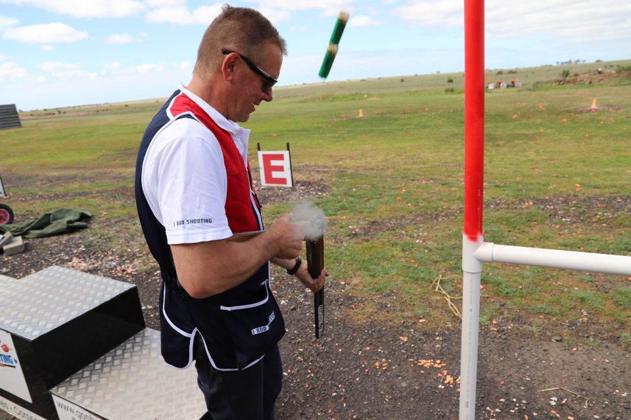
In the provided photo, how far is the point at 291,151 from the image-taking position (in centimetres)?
1420

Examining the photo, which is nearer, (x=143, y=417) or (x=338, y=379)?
(x=143, y=417)

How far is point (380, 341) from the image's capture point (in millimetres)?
3598

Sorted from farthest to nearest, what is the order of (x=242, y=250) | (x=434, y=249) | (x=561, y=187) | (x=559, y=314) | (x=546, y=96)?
(x=546, y=96)
(x=561, y=187)
(x=434, y=249)
(x=559, y=314)
(x=242, y=250)

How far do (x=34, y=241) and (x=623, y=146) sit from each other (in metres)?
12.8

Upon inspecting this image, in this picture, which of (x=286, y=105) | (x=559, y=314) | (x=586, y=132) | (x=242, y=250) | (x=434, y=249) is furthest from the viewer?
(x=286, y=105)

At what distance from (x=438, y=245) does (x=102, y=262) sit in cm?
455

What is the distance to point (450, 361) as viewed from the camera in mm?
3291

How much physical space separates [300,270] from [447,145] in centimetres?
1132

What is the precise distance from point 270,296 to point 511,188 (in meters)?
6.92

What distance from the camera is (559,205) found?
6.66 m

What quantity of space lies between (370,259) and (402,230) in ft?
3.66

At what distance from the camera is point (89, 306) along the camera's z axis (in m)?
2.78

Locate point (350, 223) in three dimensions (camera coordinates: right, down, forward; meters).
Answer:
(0.55, 0.21, 6.56)

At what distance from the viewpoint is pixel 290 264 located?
235 cm

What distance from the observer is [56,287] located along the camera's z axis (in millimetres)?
3123

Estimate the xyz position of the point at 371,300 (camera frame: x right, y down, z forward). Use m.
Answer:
(0.56, 0.91, 4.28)

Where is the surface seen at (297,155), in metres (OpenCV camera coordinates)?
(-0.57, -1.72, 13.28)

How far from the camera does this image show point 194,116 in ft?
4.84

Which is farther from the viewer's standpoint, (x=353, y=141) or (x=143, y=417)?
(x=353, y=141)

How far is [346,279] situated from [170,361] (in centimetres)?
301

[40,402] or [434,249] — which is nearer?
[40,402]

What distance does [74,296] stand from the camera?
116 inches
